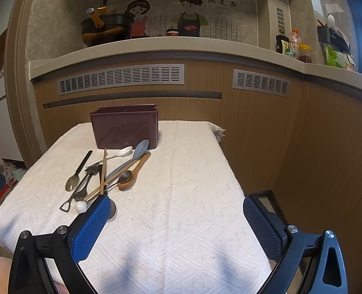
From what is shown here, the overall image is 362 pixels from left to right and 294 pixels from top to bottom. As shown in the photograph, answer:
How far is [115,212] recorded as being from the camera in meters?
0.227

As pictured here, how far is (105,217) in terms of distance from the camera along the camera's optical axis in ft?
0.314

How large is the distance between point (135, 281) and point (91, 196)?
17.1cm

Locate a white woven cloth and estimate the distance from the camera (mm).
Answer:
(177, 205), 251 mm

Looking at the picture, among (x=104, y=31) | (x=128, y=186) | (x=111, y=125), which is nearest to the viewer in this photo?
(x=128, y=186)

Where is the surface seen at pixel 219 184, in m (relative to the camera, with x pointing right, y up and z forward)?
(0.077, -0.074, 0.302)

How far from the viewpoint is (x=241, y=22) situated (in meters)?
0.846

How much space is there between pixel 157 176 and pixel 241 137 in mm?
491

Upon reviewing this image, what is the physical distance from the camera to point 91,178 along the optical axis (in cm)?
29.7

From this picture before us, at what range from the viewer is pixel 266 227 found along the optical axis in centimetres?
7.1

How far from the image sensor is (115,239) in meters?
0.184

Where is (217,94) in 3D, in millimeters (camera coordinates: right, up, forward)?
(149, 210, 595)

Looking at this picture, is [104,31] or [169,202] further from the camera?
[104,31]

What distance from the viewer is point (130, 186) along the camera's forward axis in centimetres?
28.8

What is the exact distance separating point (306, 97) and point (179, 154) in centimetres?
65.2

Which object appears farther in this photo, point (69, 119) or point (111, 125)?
point (69, 119)

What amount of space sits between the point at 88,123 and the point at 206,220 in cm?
62.0

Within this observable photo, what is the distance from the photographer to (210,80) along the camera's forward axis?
56.5cm
